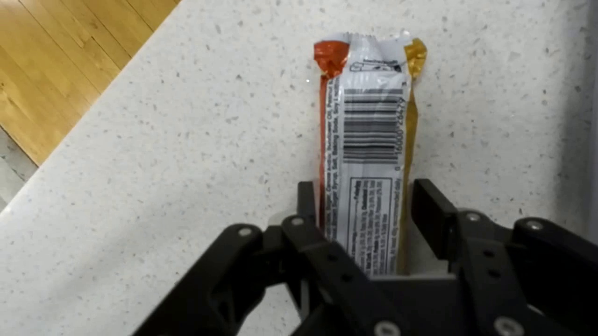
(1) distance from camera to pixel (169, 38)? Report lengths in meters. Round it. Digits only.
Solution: 0.18
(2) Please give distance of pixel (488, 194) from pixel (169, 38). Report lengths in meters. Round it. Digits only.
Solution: 0.18
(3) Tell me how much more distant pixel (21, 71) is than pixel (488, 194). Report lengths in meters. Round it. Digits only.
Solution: 1.05
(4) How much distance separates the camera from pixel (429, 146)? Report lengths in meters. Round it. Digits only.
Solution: 0.16
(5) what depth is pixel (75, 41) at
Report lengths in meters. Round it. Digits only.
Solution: 1.15
